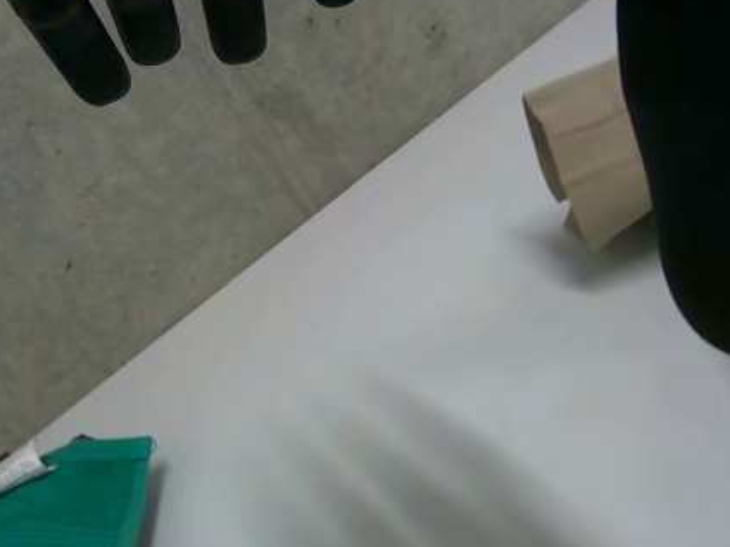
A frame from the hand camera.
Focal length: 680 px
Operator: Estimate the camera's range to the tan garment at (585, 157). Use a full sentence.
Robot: The distance from the camera to the tan garment at (585, 157) comes out to 13.6 inches.
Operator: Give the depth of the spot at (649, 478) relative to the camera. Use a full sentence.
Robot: Relative to the camera, the spot at (649, 478) sits at a depth of 9.6 inches.
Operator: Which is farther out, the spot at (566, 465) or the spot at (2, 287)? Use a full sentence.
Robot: Of the spot at (566, 465) and the spot at (2, 287), the camera is farther from the spot at (2, 287).
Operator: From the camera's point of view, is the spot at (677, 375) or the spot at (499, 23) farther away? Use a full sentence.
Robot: Checking the spot at (499, 23) against the spot at (677, 375), the farther from the camera turns out to be the spot at (499, 23).
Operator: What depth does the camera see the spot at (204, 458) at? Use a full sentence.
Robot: The photo places the spot at (204, 458) at a depth of 15.9 inches.
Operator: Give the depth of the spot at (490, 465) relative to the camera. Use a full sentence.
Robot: The spot at (490, 465) lies at roughly 11.4 inches from the camera.
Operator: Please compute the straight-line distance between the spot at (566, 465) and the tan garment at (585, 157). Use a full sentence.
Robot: A string stretched from the spot at (566, 465) to the tan garment at (585, 157) would measure 6.2 inches.
